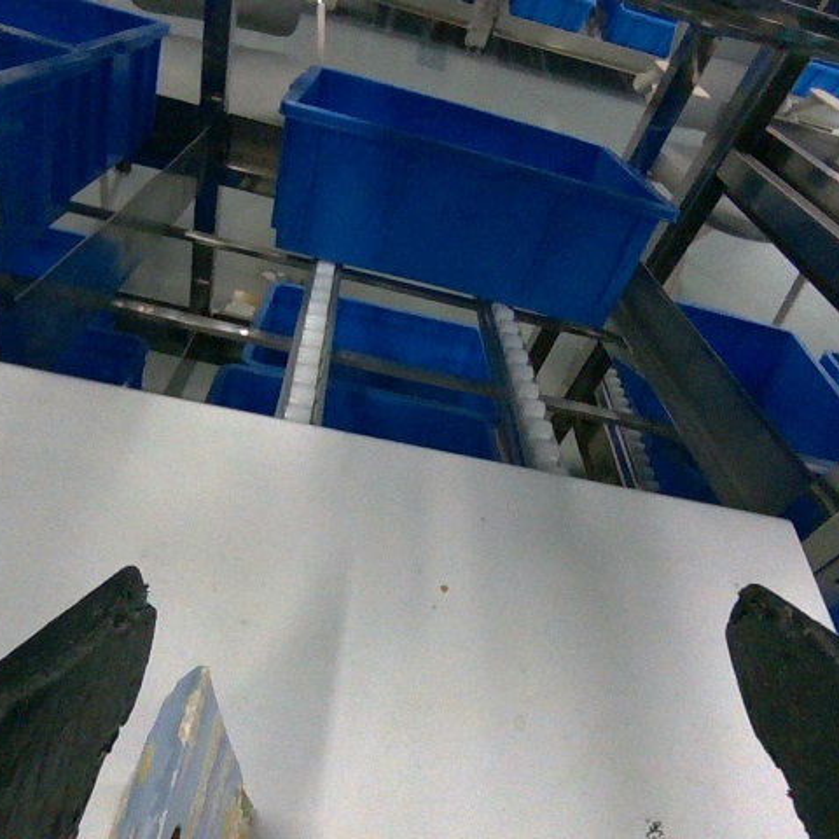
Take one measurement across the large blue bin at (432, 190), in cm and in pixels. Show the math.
True size ≈ 43.3 cm
Opposite edges: (282, 153), (645, 243)
Size in pixels = √((645 − 282)² + (243 − 153)²) = 374 px
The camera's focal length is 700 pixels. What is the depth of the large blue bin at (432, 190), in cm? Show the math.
Depth = focal length × true size / size in pixels = 700 × 43.3 / 374 = 81.0 cm
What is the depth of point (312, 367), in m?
0.647
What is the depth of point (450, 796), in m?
0.339
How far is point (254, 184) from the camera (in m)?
1.053
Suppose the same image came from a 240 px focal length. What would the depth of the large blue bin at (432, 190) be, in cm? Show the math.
Depth = focal length × true size / size in pixels = 240 × 43.3 / 374 = 27.8 cm
